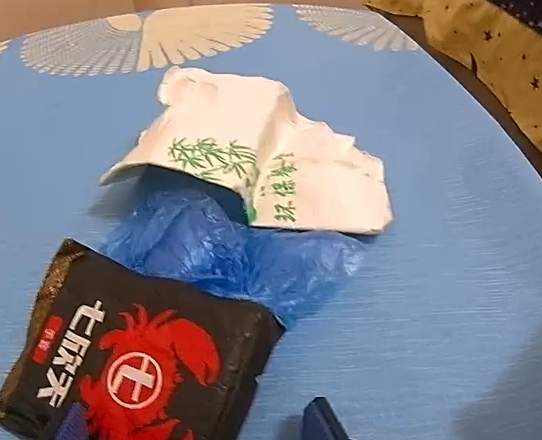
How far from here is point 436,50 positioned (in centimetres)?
76.3

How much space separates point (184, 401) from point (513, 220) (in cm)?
17.7

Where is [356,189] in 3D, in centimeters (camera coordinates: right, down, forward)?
(3.8, -1.4, 18.8)

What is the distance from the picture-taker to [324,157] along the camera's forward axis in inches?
7.91

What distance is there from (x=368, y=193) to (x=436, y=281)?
0.160ft

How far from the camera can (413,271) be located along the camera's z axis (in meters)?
0.167

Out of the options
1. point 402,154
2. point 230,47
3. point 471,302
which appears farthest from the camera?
point 230,47

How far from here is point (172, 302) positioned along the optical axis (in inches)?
4.94

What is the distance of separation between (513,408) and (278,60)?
0.288m

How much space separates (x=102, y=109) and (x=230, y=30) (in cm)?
17.6

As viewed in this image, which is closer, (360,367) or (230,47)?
(360,367)

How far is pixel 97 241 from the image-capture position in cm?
17.1

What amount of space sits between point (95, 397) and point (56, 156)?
161 millimetres

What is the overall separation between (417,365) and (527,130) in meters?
0.525

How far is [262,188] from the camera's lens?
18.6 cm

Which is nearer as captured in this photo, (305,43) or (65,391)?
(65,391)

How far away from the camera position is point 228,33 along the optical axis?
14.98 inches

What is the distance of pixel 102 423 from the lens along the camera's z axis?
0.105 meters

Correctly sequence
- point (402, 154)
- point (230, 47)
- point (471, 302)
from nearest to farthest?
point (471, 302) → point (402, 154) → point (230, 47)

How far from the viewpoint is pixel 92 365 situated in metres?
0.115

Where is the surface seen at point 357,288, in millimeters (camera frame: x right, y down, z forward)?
(33, 25, 158)

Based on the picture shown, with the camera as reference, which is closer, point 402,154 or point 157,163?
point 157,163

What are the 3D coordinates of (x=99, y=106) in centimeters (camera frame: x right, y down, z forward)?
(-11.2, -8.1, 26.9)
